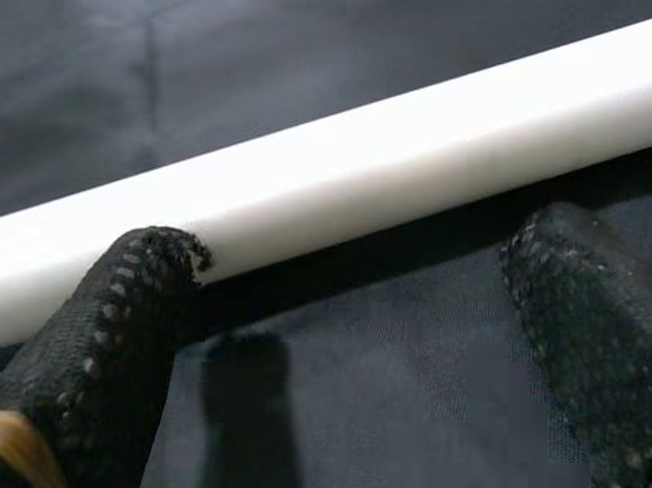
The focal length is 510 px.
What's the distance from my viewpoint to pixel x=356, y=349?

About 0.110 m

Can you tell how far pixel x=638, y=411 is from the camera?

About 0.065 m

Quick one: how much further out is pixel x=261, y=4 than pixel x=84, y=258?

About 0.103 m

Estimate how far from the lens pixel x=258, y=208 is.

About 0.099 m

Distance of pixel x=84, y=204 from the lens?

About 0.101 m

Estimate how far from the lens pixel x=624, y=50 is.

About 0.100 m

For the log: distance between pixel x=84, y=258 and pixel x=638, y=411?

About 0.094 m

